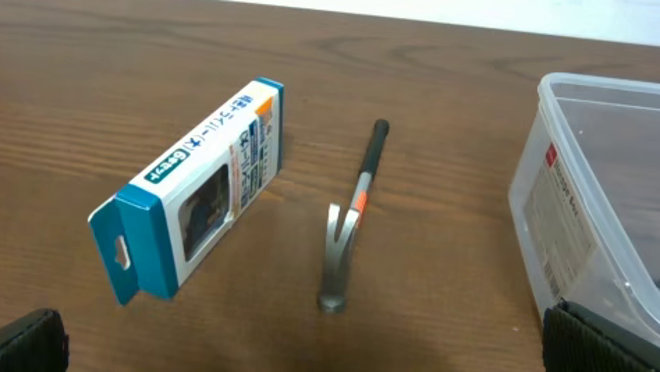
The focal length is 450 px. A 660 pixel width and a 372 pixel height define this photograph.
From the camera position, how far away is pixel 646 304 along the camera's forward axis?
6.80 inches

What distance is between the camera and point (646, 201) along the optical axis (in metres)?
0.345

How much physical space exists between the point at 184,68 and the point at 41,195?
0.650 ft

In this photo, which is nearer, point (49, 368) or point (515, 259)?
point (49, 368)

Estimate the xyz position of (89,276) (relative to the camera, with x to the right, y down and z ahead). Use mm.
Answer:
(-145, 55, 270)

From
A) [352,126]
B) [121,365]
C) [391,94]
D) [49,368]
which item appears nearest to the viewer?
[49,368]

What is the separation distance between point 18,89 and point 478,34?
51.5 centimetres

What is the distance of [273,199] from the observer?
330 millimetres

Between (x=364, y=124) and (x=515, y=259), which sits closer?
(x=515, y=259)

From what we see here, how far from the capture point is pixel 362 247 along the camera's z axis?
306 mm

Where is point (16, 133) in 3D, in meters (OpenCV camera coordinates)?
(-0.258, -0.043, 0.362)

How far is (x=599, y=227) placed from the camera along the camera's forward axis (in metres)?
0.199

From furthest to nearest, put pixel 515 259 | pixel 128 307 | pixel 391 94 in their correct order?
1. pixel 391 94
2. pixel 515 259
3. pixel 128 307

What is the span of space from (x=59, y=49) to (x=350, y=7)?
347 millimetres

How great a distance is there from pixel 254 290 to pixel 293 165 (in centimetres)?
11.9

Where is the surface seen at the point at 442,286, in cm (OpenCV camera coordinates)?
(7.0, 6.3, 28.7)

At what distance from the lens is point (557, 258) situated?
25.0 cm

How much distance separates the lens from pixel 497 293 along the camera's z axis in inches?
11.31

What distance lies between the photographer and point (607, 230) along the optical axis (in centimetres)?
19.7

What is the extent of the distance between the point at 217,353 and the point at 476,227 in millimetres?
194

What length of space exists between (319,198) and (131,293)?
14.1 centimetres

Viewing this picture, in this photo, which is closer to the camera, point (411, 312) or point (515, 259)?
point (411, 312)

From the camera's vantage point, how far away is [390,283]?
0.286 metres
